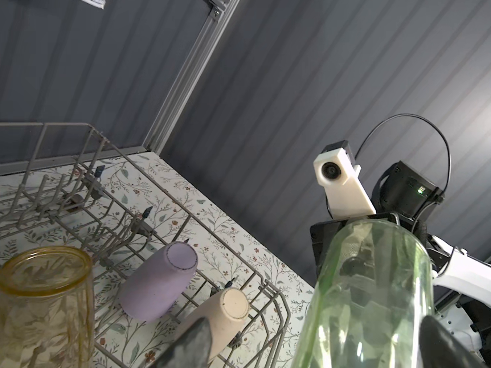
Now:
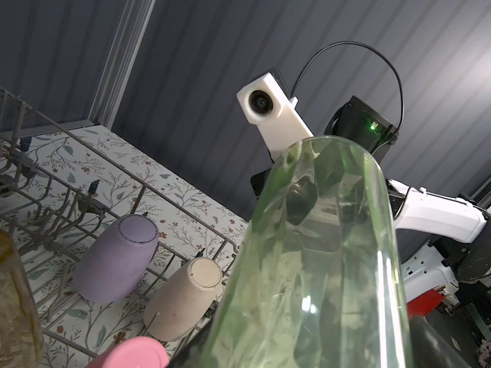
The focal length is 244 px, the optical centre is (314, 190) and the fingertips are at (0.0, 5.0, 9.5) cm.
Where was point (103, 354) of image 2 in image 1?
out of view
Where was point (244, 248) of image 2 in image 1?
[309, 312]
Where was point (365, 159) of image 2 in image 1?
[416, 250]
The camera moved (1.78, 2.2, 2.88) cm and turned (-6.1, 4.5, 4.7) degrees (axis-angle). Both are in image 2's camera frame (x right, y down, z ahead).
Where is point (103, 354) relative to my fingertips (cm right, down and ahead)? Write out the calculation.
Same point in image 1: out of view, so can't triangulate
Depth ≈ 23.0 cm
Right of the camera ≈ -19.9 cm
Down from the camera ≈ 14.5 cm
Offset = (right, down, depth) - fingertips = (-19.9, 14.5, 23.0) - (0.0, 5.0, 9.5) = (-19.9, 9.5, 13.5) cm
Between the fingers? no
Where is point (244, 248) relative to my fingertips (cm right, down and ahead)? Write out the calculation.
Same point in image 1: (309, 312)
Lens distortion: small
With the camera's turn undone = (309, 312) rotated by (6.1, -4.5, -4.7) degrees = (299, 282)
Disparity in x = 299 - 244 = 55 px
Pixels from centre = 299 - 314 = -15 px
Depth = (focal length · move right - pixels from centre · move ahead) / disparity = (244 · 1.78 - (-15) · 2.88) / 55 = (434.32 - (-43.2)) / 55 = 477.52 / 55 = 8.7 cm
Right of the camera ≈ -2.5 cm
Down from the camera ≈ 1.9 cm
Offset = (right, down, depth) - fingertips = (-2.5, 1.9, 8.7) - (0.0, 5.0, 9.5) = (-2.5, -3.1, -0.8) cm
Between the fingers? no
